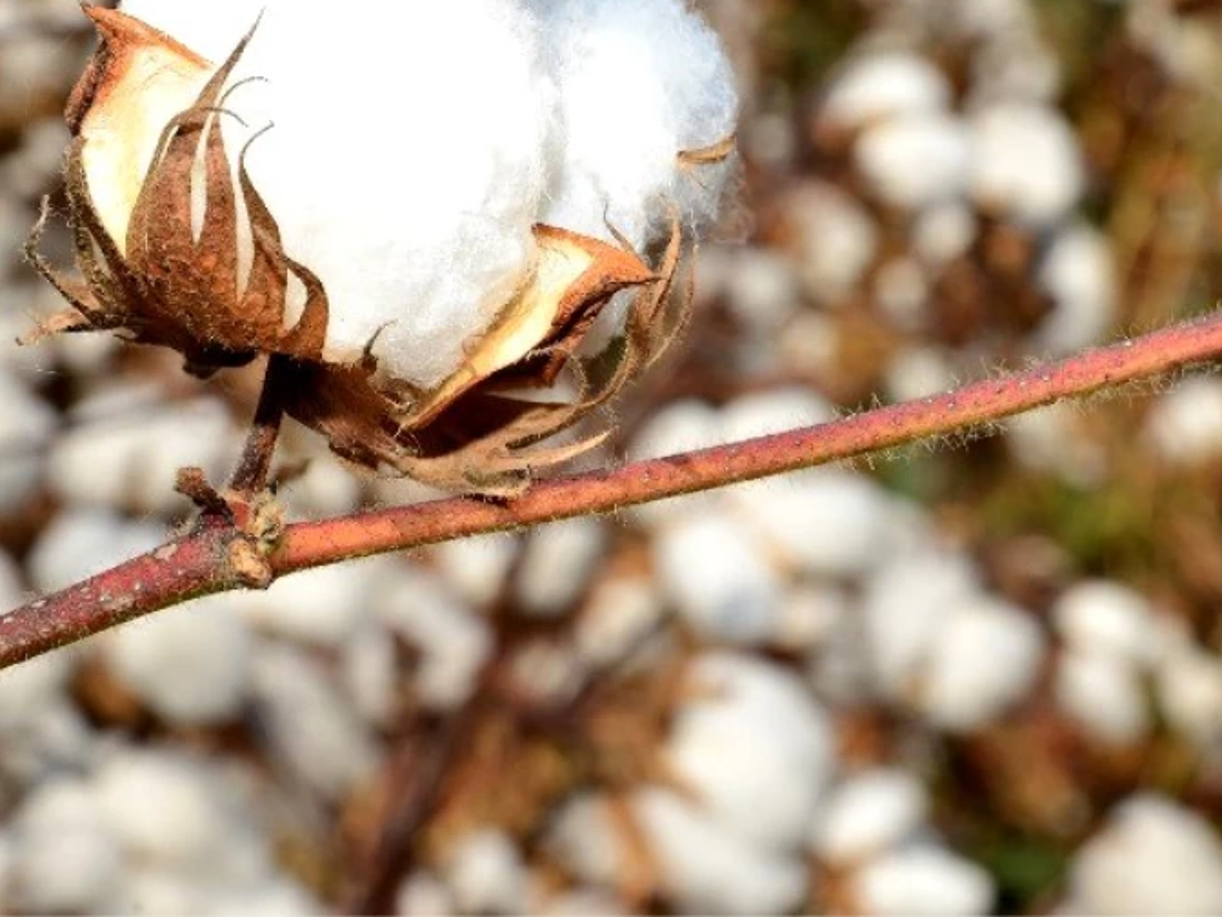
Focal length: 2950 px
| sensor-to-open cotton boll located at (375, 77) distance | 0.279 meters |
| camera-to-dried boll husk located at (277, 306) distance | 0.279 meters |
